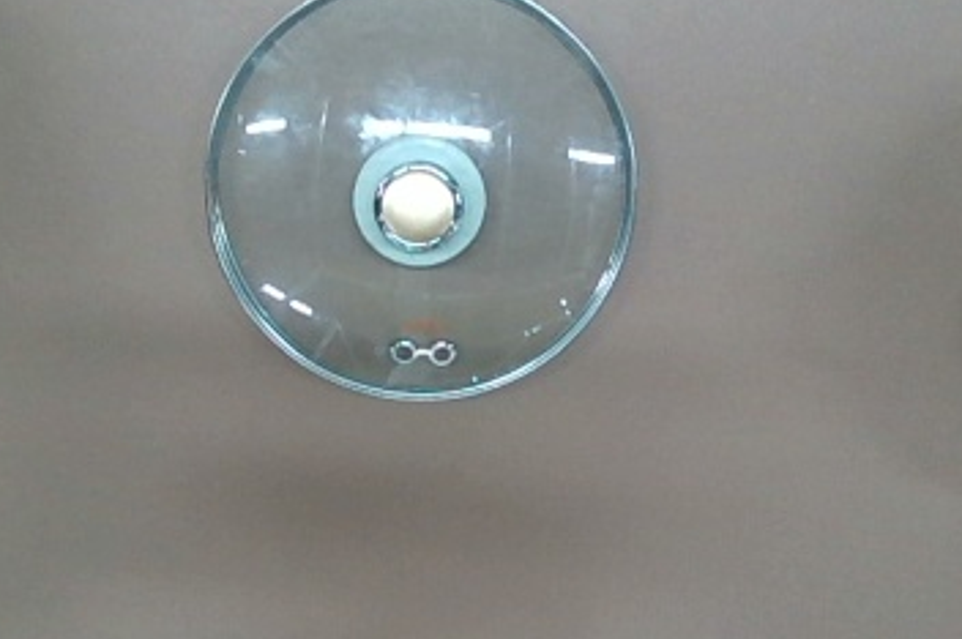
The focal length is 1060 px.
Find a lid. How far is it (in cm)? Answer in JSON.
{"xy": [422, 184], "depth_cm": 53.7}
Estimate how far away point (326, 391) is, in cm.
61.9
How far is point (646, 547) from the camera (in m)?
0.639
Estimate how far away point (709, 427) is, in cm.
62.4
